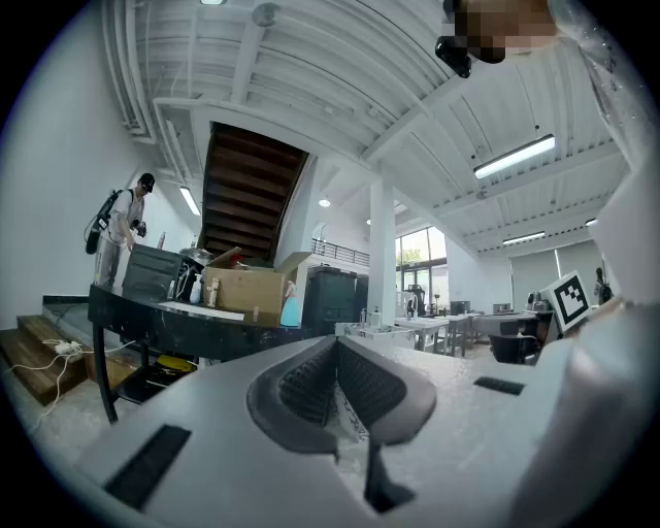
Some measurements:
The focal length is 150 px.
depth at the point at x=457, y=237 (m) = 3.33
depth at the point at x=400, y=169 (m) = 2.07
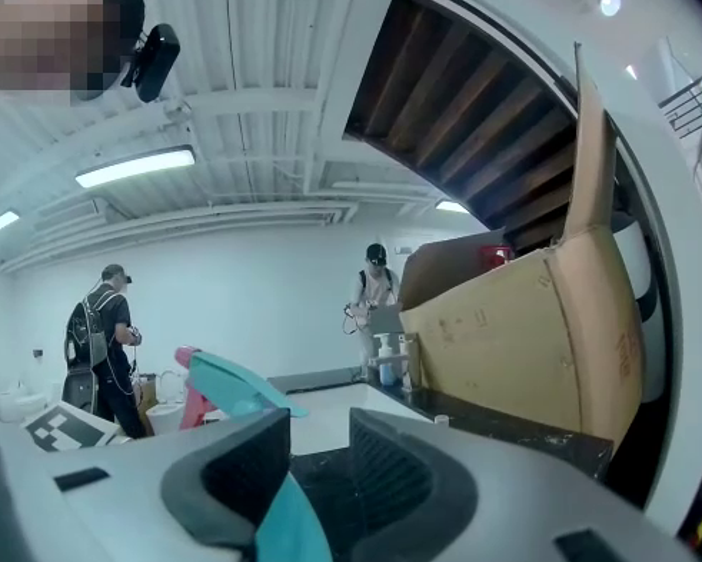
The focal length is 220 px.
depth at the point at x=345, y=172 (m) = 2.45
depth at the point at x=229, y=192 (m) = 2.41
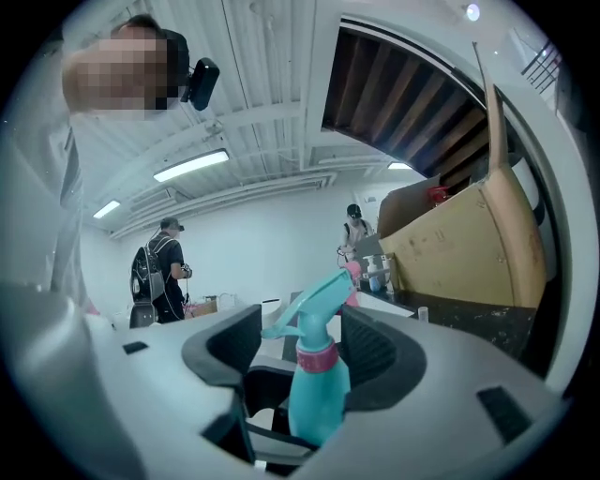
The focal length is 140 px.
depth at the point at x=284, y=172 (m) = 2.73
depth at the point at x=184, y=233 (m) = 2.73
